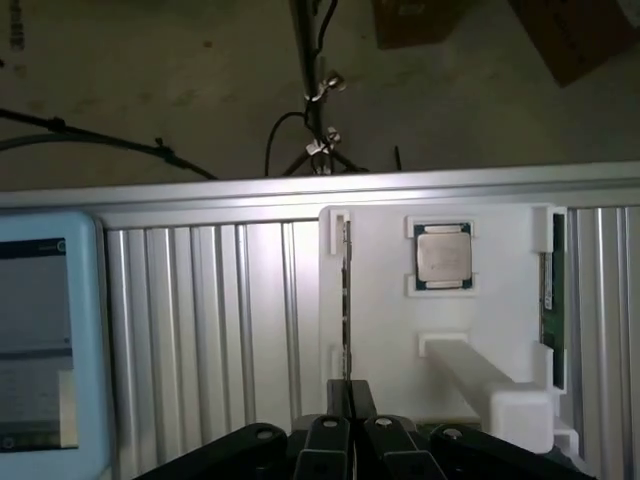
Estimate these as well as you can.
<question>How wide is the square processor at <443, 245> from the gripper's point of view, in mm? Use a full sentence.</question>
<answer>A gripper closing on the square processor at <443, 245> needs an opening of about 42 millimetres.</answer>
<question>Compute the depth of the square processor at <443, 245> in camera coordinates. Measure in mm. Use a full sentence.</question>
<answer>The camera sees the square processor at <443, 245> at a depth of 310 millimetres.</answer>
